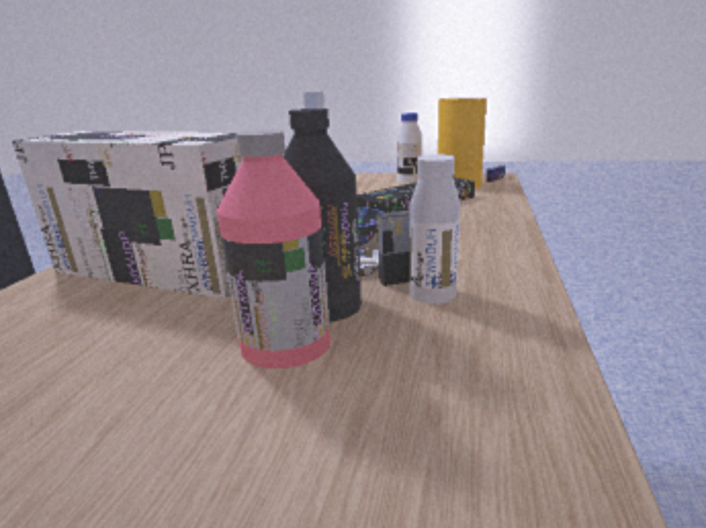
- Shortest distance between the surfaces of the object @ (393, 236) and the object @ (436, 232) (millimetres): 13
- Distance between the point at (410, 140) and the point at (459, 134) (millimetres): 109
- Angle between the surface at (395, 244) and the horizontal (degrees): 90
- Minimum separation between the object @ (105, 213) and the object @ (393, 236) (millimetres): 122
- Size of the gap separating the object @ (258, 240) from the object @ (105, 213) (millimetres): 79
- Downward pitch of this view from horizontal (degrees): 20
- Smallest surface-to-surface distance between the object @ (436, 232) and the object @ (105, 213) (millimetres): 160
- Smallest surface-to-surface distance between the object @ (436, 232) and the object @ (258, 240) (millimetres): 95
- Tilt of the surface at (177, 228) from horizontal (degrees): 90
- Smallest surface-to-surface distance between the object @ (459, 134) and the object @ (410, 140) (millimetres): 41
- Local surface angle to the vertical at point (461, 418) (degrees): 90
